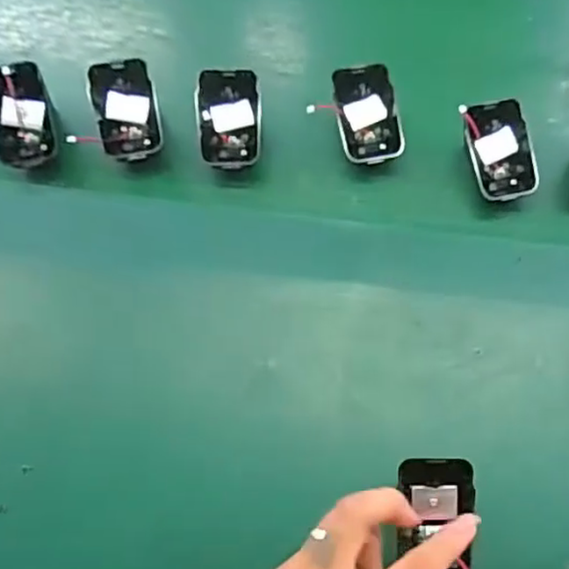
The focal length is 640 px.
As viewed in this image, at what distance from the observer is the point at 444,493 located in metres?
0.360

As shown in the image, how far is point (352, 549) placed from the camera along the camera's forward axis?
0.948 ft

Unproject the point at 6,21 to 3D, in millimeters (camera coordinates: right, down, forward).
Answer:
(-212, -200, 611)

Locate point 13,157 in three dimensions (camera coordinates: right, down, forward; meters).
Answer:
(-0.184, -0.081, 0.523)

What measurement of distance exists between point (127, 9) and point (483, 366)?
417mm

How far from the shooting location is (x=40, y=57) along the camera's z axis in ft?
1.908

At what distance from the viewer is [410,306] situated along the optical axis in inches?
16.77

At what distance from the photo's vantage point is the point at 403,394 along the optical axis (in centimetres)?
41.1

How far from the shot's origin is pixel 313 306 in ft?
1.436

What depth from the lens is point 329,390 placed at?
421 millimetres

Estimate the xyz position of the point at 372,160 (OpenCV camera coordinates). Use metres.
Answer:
(0.071, -0.085, 0.487)

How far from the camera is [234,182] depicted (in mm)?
513

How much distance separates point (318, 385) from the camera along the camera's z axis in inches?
16.63
